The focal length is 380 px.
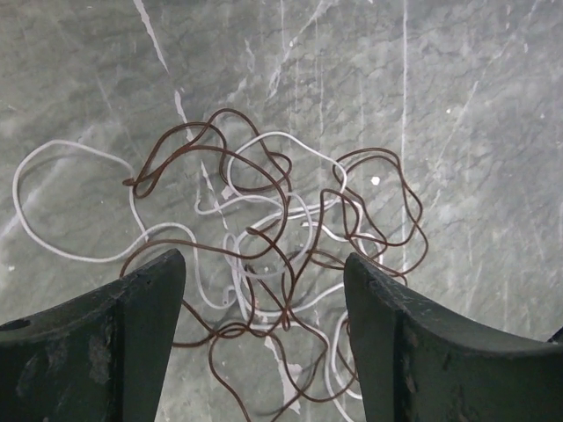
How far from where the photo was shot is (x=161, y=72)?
8.20 inches

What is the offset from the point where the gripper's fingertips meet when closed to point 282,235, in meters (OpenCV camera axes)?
(0.008, -0.003, 0.093)

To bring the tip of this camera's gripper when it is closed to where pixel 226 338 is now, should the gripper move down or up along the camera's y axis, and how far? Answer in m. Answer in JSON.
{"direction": "down", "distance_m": 0.057}

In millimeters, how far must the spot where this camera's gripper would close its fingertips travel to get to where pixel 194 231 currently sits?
80

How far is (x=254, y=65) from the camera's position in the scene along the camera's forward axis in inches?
9.20

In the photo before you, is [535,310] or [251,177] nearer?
[251,177]

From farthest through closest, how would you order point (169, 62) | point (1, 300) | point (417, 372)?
point (169, 62) > point (1, 300) > point (417, 372)

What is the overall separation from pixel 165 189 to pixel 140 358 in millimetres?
124

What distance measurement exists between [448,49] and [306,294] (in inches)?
9.10

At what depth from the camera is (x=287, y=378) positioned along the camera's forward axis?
0.801ft

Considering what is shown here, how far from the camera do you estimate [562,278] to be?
0.39 m

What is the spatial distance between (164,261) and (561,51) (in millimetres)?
456

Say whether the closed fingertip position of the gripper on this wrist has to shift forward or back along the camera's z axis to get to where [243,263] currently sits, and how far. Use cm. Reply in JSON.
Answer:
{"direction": "forward", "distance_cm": 8.1}

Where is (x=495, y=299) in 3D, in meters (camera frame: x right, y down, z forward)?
(0.193, 0.079, 0.340)

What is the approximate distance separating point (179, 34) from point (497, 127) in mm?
283

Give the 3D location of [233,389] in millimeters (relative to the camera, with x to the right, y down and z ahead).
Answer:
(-29, 108, 227)

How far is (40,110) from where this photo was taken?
0.598 ft

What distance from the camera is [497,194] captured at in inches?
13.39

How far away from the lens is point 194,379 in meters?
0.22

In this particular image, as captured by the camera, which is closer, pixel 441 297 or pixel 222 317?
pixel 222 317

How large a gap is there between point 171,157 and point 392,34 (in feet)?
0.63

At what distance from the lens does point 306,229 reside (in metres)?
0.25

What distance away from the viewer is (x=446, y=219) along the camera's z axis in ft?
1.02

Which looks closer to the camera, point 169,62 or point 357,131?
point 169,62

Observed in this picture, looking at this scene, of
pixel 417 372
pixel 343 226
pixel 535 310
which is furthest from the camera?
pixel 535 310

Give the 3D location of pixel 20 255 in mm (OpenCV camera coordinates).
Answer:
(-125, 21, 179)

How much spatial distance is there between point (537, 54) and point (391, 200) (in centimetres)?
23.6
